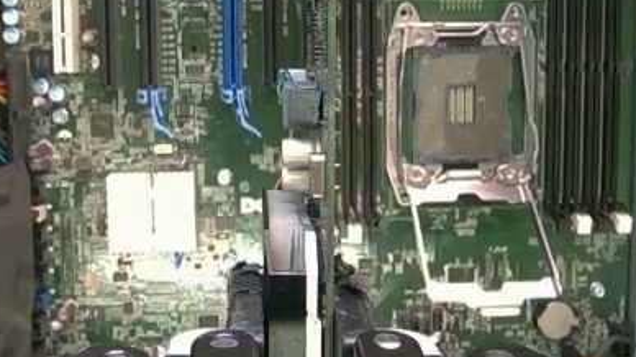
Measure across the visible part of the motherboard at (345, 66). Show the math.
Physical size ≈ 30.3 cm
Endpoints: (33, 68), (632, 66)
Size in pixels = √((632 - 33)² + (68 - 66)²) = 599 px
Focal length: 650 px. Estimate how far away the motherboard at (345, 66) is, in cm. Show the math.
Distance from the camera = focal length · physical size / size in pixels = 650 · 30.3 / 599 = 32.9 cm
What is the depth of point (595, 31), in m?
0.324
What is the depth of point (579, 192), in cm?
33.0
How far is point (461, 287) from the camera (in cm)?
28.9
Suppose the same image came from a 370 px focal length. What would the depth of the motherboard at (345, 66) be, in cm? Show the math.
Distance from the camera = focal length · physical size / size in pixels = 370 · 30.3 / 599 = 18.7 cm
